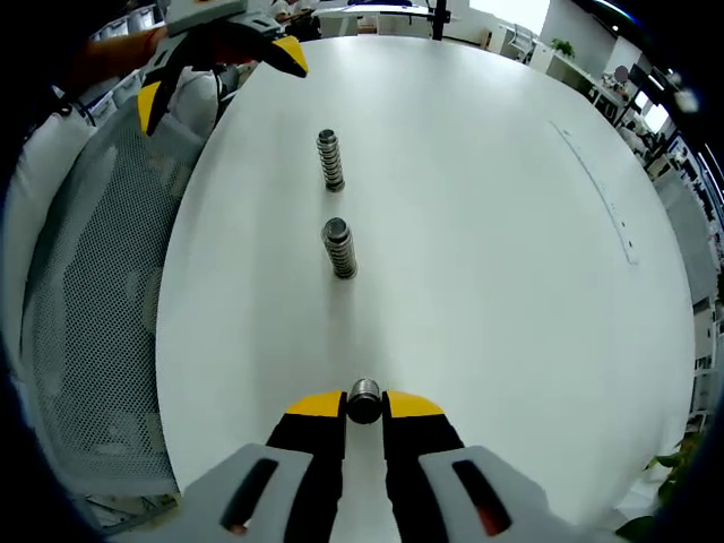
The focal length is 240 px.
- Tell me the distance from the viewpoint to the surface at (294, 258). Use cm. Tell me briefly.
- The surface at (294, 258) appears at a camera distance of 17.7 centimeters.
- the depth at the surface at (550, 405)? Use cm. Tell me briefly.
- Along the camera's viewing axis, the surface at (550, 405) is 13.4 centimeters out.
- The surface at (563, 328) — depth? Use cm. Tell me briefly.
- The depth of the surface at (563, 328) is 15.5 centimeters.
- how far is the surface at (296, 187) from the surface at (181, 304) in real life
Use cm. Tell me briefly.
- Going straight from the surface at (181, 304) to the surface at (296, 187) covers 15.1 centimeters.
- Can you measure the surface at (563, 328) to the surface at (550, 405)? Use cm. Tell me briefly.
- From the surface at (563, 328) to the surface at (550, 405) it is 6.9 centimeters.
